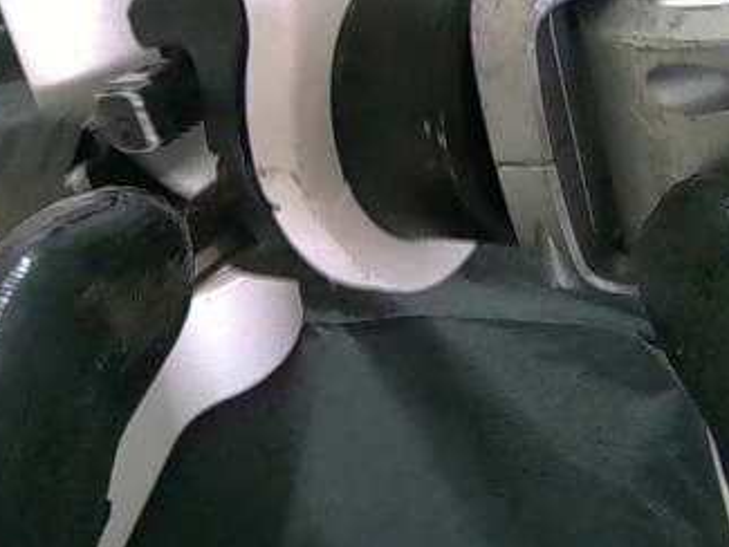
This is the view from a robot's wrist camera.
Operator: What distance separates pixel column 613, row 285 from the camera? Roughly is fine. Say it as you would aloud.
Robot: one hundred eighteen millimetres
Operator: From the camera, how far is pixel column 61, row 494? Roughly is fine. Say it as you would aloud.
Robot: seventy-one millimetres
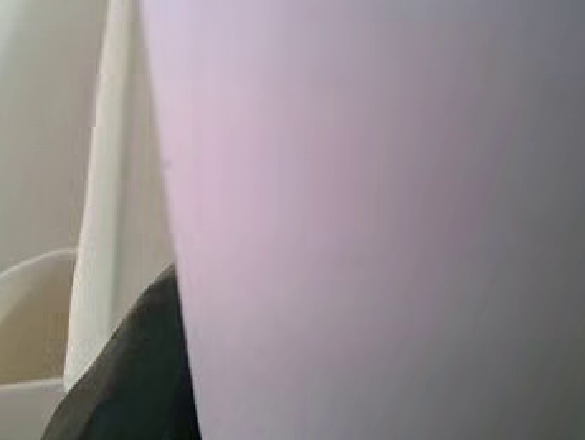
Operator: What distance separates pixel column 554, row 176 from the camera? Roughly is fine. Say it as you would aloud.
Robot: forty-seven millimetres
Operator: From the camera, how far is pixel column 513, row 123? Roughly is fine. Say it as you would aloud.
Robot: forty-five millimetres
